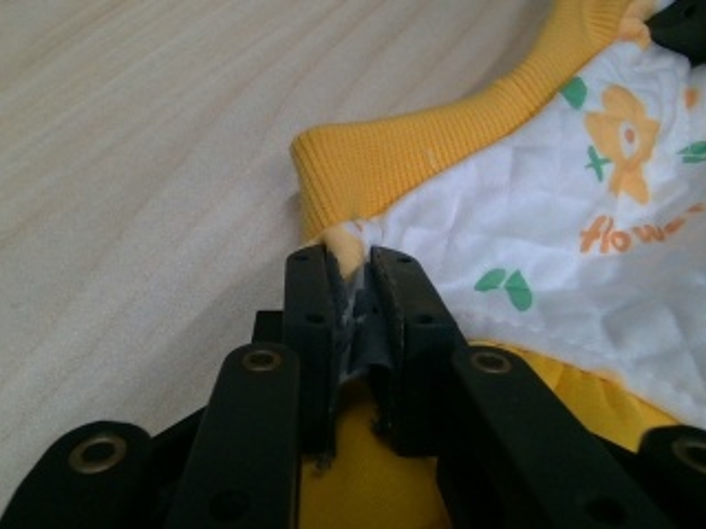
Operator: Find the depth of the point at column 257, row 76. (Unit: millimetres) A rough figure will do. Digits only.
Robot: 128
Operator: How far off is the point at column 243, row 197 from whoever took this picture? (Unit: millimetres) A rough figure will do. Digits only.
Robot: 116
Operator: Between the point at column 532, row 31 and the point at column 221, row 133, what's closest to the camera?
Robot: point at column 221, row 133
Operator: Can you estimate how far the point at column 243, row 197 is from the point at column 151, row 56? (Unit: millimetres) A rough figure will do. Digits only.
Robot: 49
